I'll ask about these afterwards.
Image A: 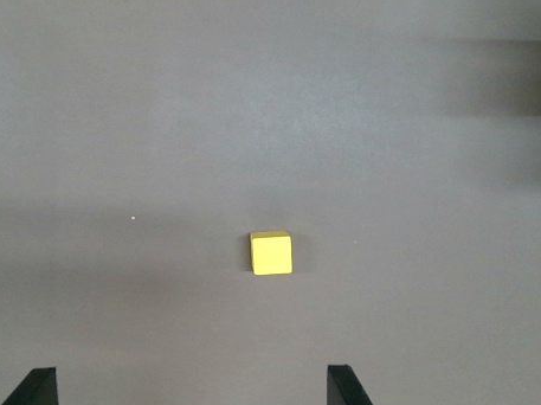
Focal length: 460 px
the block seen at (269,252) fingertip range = 443 millimetres
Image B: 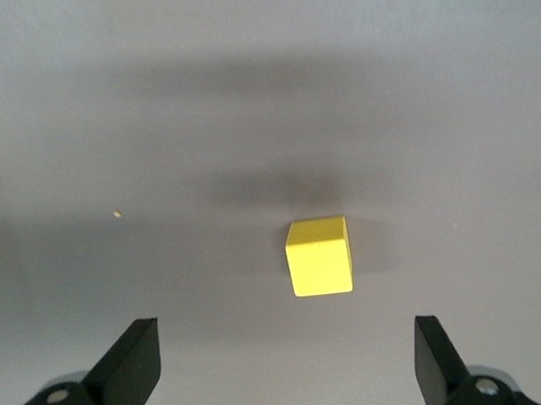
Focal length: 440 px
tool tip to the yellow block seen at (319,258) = 202 millimetres
